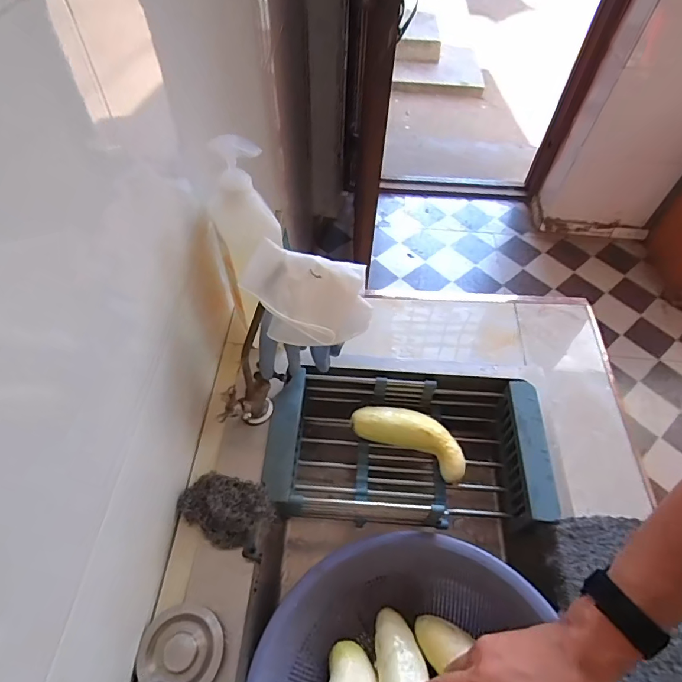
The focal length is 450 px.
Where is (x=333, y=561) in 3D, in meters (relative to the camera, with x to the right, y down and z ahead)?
(-0.010, 0.285, 0.583)

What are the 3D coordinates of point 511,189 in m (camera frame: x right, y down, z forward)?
(0.754, -0.670, 1.994)

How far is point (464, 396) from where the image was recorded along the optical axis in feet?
2.234

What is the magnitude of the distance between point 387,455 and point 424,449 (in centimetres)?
5.6

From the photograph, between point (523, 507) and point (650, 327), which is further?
point (650, 327)

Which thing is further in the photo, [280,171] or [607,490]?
[280,171]

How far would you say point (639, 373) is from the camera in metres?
1.528

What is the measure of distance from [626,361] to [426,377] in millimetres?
1242

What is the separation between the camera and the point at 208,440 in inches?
24.68

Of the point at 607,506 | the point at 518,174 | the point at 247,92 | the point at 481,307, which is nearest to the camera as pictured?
the point at 607,506

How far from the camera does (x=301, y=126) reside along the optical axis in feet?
5.360

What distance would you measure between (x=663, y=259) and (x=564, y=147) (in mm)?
585

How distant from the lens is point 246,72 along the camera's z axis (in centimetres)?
143.6

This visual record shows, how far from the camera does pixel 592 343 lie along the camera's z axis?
2.277 ft

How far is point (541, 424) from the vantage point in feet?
2.005

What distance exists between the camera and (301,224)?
1.743m

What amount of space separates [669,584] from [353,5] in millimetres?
1538

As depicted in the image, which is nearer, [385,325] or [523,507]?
[523,507]

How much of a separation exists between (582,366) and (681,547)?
1.164ft

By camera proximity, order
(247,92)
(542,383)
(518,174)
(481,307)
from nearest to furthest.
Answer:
1. (542,383)
2. (481,307)
3. (247,92)
4. (518,174)

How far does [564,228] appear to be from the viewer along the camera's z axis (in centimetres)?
184.6

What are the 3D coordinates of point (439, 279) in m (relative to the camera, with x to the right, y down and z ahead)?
(0.371, -0.232, 1.693)

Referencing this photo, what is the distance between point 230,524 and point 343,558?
0.556 feet
